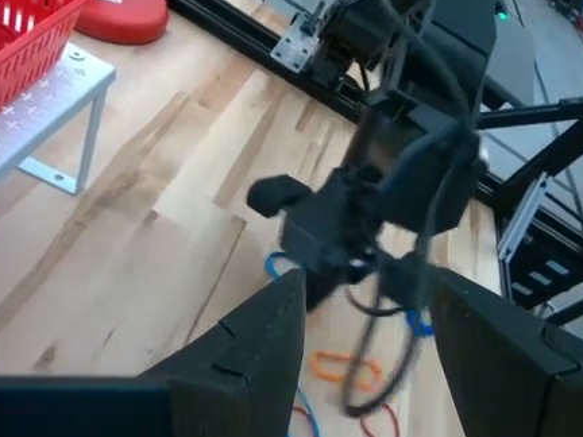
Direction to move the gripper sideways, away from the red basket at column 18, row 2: right.
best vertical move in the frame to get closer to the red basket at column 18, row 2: up
